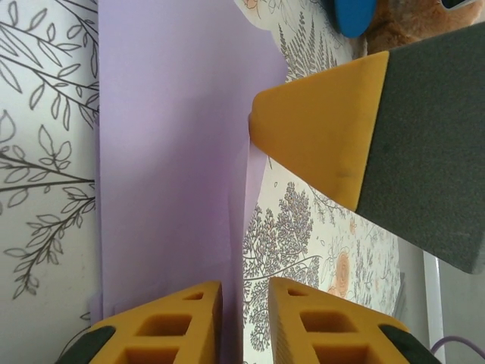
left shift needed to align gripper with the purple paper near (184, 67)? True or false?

true

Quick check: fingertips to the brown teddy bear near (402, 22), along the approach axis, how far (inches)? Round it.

It's 10 inches.

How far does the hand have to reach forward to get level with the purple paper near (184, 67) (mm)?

Still 42 millimeters.

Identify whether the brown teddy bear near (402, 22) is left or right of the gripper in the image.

Right, that's it.

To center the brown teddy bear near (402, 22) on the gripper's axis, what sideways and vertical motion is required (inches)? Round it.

You'd move 6 inches right and 4 inches up.

